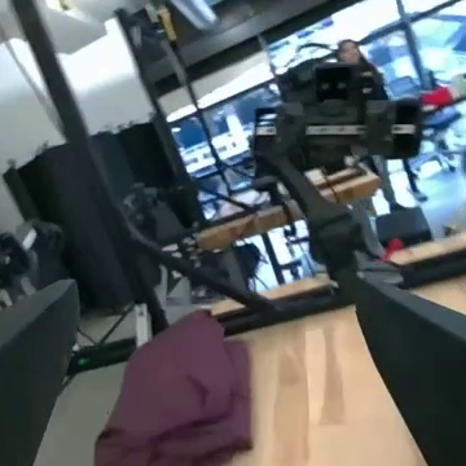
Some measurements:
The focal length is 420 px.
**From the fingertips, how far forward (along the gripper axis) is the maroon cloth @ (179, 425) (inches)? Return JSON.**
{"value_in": 10.7}

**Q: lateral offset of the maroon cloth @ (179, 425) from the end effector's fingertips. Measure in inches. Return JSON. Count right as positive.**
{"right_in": -0.9}

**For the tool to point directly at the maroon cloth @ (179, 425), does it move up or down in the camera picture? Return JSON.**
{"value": "down"}

